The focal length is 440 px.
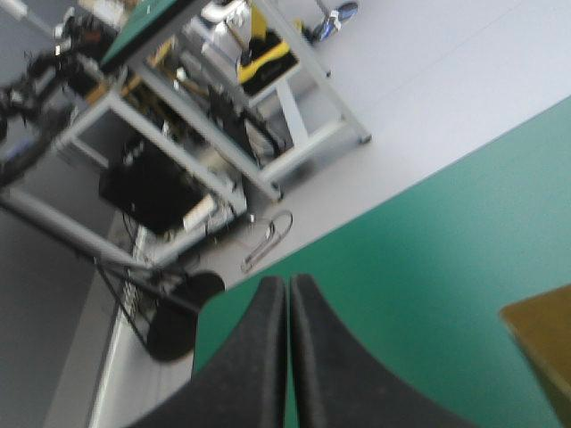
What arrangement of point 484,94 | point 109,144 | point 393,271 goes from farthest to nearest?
point 109,144
point 484,94
point 393,271

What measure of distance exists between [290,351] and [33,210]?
247.5 centimetres

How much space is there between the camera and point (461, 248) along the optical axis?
0.528 m

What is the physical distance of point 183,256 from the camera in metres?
2.651

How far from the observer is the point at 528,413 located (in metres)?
0.379

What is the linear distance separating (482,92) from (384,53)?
97.9cm

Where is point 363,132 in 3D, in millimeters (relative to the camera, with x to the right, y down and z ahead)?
(426, -311, 2304)

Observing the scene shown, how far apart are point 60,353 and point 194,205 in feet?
3.549

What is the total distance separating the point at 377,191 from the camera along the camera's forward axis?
2024mm

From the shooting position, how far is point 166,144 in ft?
6.953

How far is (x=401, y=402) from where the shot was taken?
6.3 centimetres

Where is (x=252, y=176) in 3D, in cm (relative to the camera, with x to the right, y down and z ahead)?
(-16.2, -8.0, 237.2)

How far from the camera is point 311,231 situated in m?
2.114

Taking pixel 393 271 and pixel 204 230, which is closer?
pixel 393 271

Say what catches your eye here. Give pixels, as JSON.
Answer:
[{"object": "box", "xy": [544, 342]}]

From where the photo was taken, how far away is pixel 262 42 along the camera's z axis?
12.669 feet

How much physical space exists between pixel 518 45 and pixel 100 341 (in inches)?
107.22

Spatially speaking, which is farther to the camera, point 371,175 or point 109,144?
point 109,144
